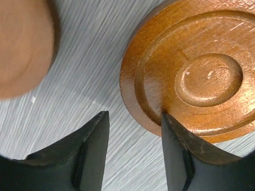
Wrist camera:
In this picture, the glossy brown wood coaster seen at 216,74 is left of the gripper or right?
right
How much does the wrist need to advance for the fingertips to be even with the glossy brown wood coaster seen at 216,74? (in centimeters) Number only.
1.0
